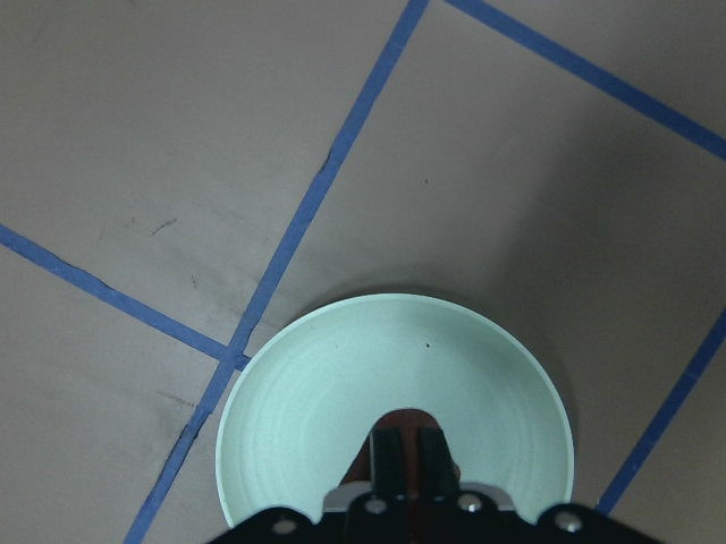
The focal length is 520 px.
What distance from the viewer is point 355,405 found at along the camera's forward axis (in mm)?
312

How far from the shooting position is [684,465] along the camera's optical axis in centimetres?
31.3

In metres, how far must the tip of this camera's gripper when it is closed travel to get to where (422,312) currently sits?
0.136

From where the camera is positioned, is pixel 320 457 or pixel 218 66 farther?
pixel 320 457

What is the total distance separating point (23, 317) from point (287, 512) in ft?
0.928

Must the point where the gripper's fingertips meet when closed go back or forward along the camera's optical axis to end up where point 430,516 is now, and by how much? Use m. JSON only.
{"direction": "back", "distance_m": 0.044}

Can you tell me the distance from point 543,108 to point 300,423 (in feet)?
0.753

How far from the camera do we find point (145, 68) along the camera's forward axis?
29.7 cm

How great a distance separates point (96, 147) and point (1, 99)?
62 mm

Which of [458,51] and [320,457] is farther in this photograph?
[320,457]

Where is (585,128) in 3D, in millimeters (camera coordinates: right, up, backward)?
(122, 80, -292)

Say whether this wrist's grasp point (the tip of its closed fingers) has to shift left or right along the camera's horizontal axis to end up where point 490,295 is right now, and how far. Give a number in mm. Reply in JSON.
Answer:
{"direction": "right", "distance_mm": 60}

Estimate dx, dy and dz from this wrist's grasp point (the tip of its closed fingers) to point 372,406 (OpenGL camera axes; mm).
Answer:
(-9, -22, -152)

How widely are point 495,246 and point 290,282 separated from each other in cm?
12.1

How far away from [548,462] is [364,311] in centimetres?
13.7

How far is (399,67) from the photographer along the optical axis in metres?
0.292

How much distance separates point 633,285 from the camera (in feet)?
0.989

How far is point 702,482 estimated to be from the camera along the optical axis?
1.028 ft

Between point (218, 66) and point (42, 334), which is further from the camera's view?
point (42, 334)

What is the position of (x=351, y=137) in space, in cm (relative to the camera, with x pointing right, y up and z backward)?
(-1.0, 7.6, -29.8)

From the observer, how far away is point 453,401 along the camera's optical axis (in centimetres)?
31.1

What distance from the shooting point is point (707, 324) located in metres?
0.303

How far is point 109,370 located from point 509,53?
298 mm

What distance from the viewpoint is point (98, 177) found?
12.02 inches

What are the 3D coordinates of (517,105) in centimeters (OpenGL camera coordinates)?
(8.4, 9.2, -29.2)
